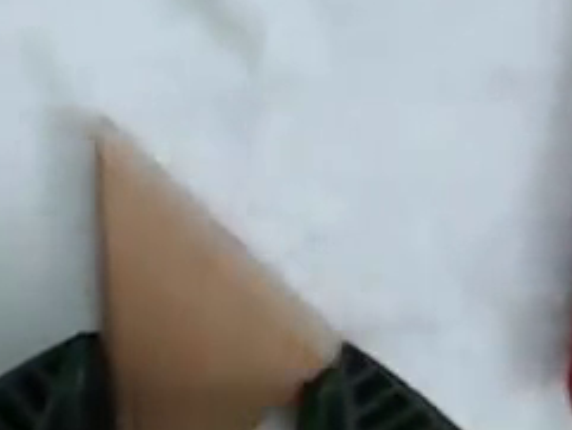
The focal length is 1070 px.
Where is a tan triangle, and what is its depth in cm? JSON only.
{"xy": [214, 345], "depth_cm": 12.5}
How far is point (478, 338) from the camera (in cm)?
12.8
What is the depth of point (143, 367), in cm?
12.7
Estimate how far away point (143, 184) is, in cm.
11.9
